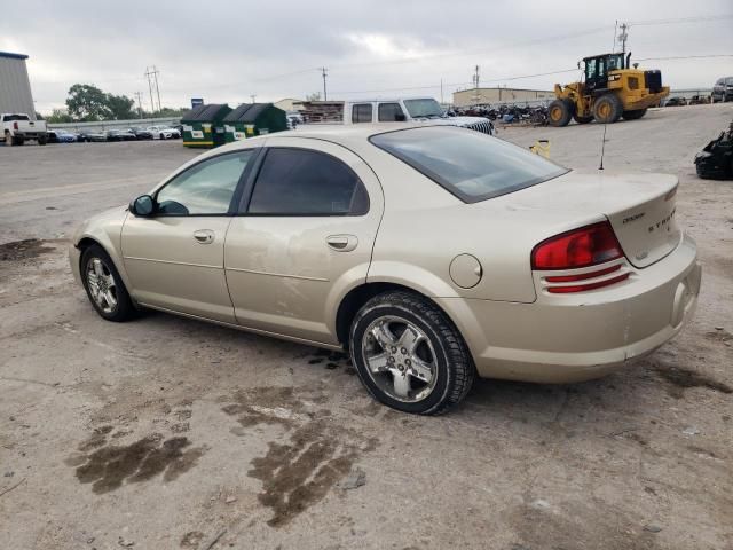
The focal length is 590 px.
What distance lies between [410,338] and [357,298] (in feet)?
1.30

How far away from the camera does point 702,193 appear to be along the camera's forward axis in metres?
9.24

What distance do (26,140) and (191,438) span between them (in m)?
40.3

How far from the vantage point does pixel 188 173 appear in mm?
4113

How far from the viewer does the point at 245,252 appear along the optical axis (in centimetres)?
354

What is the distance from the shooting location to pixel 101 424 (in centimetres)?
323

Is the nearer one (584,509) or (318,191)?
(584,509)

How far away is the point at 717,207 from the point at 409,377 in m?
6.95

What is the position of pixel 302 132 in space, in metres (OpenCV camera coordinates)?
(-0.40, -0.90, 3.70)

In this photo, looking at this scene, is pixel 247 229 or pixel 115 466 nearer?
pixel 115 466

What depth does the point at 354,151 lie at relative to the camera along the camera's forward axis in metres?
3.29

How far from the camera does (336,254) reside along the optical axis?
315 centimetres

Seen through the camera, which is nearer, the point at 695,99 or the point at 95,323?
the point at 95,323

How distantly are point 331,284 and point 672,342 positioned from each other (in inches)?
90.4

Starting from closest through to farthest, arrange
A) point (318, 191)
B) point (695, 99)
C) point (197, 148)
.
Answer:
point (318, 191) < point (197, 148) < point (695, 99)

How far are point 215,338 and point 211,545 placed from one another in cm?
225

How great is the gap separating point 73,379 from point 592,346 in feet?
10.4

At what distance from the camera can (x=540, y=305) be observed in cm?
256

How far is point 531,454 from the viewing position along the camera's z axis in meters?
2.74

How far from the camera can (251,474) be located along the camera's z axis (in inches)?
106

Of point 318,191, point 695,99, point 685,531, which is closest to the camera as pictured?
point 685,531

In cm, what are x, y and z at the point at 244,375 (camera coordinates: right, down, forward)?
(-78, 64, 375)

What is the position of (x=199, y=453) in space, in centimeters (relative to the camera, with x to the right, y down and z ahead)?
(-82, 88, 290)
